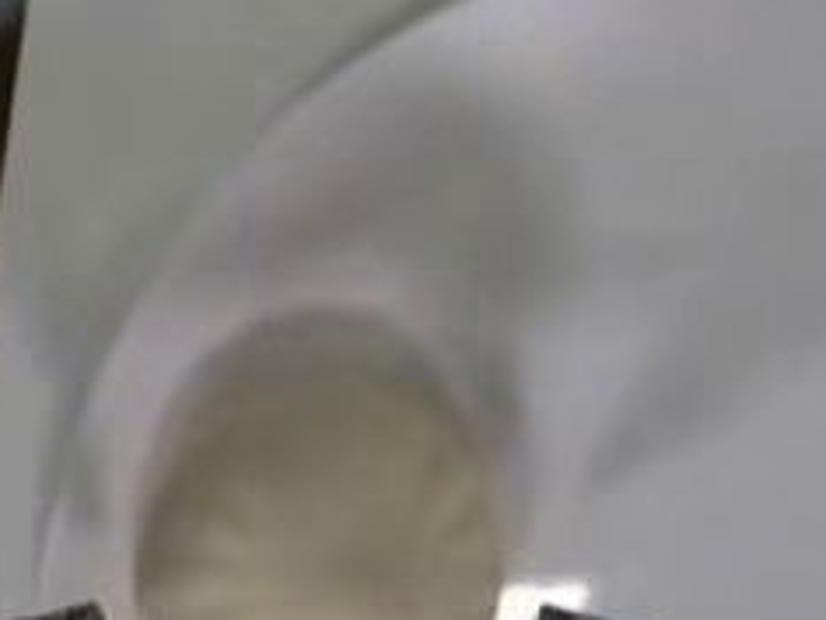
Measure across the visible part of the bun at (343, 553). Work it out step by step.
Actual size: about 7.5 cm
Edges: (138, 553), (498, 553)
Size in the image = 498 - 138 = 360 px
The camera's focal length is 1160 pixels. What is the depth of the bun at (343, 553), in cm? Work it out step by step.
Distance from the camera = focal length * actual size / size in the image = 1160 * 7.5 / 360 = 24.2 cm
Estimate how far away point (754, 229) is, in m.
0.263
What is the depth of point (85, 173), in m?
0.279
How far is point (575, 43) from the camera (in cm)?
25.0
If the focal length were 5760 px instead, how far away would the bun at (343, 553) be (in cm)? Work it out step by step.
Distance from the camera = focal length * actual size / size in the image = 5760 * 7.5 / 360 = 120.0 cm
